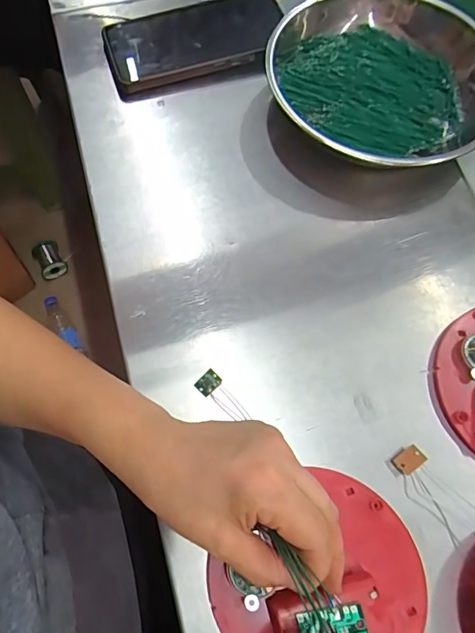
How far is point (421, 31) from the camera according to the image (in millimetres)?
421

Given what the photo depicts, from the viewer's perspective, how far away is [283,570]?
0.770 feet

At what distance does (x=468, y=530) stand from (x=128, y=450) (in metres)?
0.230

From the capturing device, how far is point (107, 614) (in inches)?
13.99

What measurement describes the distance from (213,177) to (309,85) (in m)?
0.116

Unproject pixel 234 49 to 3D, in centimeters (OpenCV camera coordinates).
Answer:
(-0.8, -23.8, 41.9)

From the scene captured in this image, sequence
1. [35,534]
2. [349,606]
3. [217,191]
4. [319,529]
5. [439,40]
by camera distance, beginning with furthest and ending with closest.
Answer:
1. [439,40]
2. [217,191]
3. [35,534]
4. [349,606]
5. [319,529]

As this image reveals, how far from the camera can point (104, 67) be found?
418 mm

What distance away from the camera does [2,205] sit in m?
1.108

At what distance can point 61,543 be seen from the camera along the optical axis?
339mm

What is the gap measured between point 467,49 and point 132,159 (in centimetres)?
27.9

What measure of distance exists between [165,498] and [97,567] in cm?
19.6

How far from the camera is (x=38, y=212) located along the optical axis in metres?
1.150

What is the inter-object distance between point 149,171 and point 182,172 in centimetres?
2.8

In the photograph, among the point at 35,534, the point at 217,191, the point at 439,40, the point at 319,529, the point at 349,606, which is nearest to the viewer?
the point at 319,529

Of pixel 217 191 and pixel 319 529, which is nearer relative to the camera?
pixel 319 529

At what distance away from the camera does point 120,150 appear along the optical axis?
15.03 inches

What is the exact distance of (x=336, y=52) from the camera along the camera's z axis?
0.428 meters

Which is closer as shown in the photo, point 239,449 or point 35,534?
point 239,449

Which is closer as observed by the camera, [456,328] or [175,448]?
[175,448]

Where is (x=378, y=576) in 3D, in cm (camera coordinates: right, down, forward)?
(7.9, 15.3, 27.6)

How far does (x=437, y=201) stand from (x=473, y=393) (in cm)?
17.1

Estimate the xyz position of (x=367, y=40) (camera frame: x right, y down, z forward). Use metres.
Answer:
(0.112, -0.249, 0.443)
